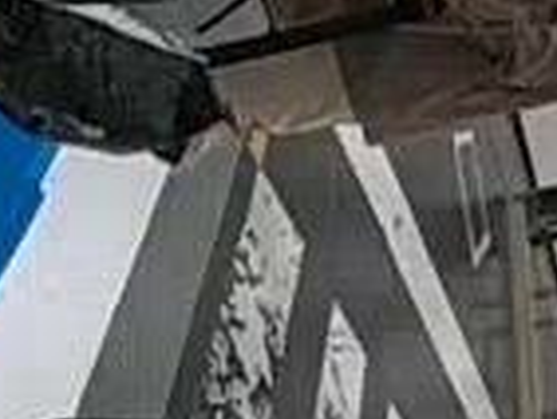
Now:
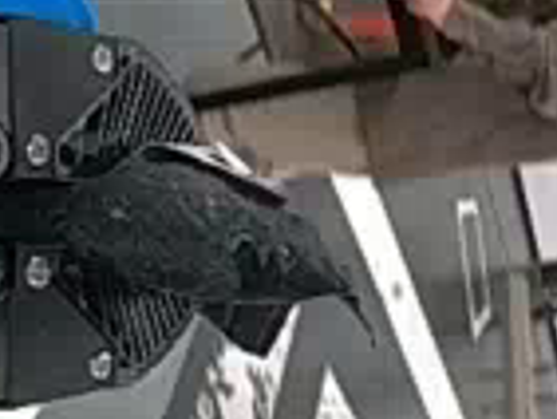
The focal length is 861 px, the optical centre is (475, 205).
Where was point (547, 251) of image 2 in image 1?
[544, 177]
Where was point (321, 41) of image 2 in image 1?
out of view
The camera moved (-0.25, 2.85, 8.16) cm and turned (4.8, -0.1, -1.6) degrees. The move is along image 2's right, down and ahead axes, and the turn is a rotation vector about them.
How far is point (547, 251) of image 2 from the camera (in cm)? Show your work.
Same point in image 1: (544, 177)
Lens distortion: small
Without the rotation = (544, 177) rotated by (-4.8, 0.1, 1.6) degrees = (545, 251)
Shift in x = 545 − 547 = -2 px, too small to triangulate
Estimated depth ≈ 1034.7 cm
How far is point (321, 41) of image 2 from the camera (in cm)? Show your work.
Same point in image 1: out of view, so can't triangulate
Estimated depth ≈ 243.4 cm
